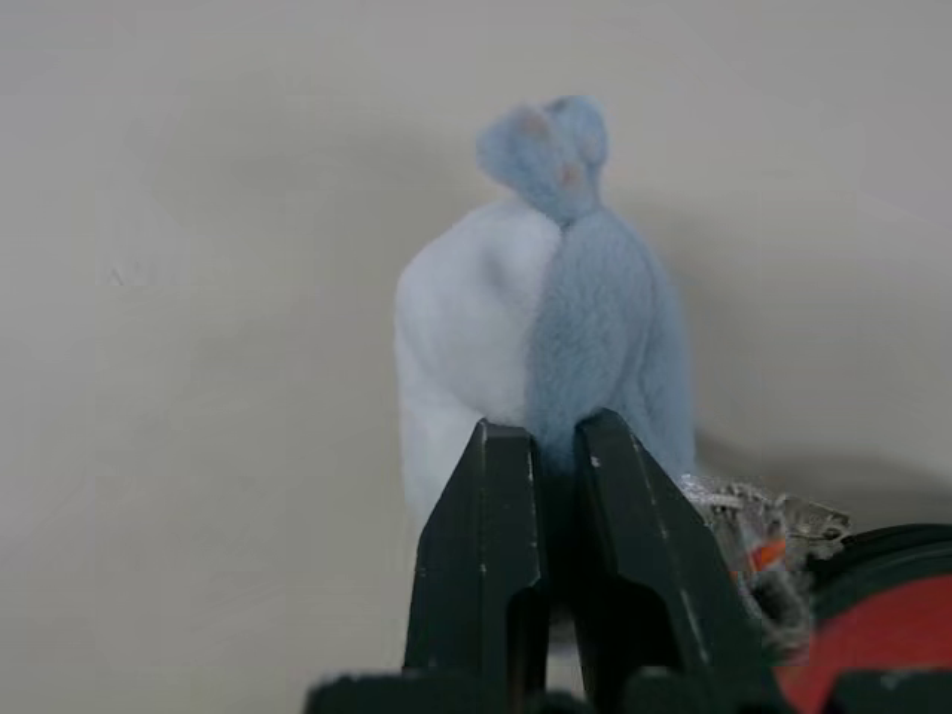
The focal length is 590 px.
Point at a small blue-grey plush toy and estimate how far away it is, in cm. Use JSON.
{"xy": [540, 313], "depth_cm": 8.6}
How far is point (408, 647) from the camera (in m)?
0.057
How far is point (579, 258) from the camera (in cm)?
8.8
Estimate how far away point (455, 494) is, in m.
0.072
